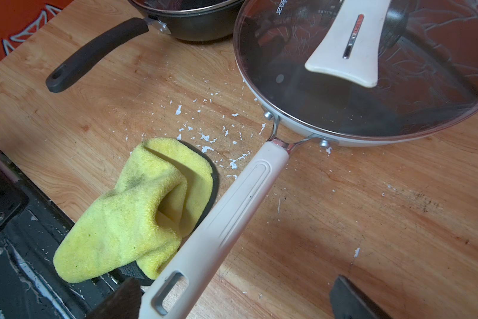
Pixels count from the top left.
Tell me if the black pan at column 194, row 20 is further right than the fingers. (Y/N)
N
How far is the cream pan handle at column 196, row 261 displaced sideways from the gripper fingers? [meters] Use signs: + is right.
-0.030
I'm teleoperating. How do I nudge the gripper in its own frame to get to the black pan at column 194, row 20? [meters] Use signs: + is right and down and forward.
-0.072, -0.151, 0.327
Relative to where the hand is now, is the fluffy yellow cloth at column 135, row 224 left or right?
left
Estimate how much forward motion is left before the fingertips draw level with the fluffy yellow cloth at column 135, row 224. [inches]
4.2
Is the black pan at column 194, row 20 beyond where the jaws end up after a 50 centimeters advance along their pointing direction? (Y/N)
N
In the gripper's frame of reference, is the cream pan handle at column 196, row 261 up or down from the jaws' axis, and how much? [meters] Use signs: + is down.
0.030
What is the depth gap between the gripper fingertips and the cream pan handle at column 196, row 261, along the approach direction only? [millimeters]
40
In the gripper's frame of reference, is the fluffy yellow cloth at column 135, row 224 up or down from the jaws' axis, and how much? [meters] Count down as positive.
0.054
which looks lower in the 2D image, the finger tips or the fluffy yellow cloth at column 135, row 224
the finger tips
